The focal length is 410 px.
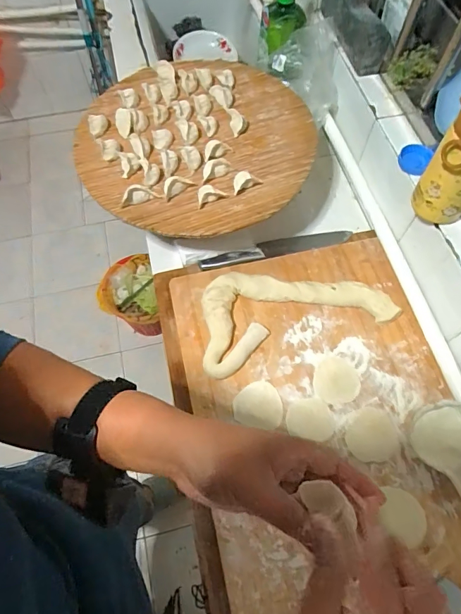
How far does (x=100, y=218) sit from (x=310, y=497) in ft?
5.20

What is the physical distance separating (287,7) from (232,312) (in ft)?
1.89

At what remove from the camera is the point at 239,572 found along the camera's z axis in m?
0.54

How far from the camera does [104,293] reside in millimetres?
1296

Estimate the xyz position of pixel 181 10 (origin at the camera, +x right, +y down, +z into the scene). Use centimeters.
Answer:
(-14.2, -86.8, 115.8)

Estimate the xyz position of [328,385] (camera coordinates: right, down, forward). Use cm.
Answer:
(15.5, 12.3, 63.9)

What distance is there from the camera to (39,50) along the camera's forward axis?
1507mm

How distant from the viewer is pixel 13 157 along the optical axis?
1.84m

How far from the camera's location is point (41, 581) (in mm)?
269

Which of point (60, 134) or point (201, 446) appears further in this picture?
point (60, 134)

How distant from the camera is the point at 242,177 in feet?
2.18

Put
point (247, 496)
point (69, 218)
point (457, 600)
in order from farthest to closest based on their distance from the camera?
point (69, 218) > point (457, 600) > point (247, 496)

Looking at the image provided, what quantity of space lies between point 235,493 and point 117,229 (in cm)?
150.0

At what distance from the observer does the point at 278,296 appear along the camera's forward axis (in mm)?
687

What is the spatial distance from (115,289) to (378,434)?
3.106 ft

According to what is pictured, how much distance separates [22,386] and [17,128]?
74.44 inches

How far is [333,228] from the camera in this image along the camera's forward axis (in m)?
0.79

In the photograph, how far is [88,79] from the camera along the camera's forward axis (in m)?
1.57

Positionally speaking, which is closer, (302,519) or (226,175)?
(302,519)

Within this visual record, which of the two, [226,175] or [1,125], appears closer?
[226,175]

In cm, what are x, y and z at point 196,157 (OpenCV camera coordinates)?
(-5.8, -25.9, 69.0)

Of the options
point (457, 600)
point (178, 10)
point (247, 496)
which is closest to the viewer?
point (247, 496)

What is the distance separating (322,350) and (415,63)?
0.51m
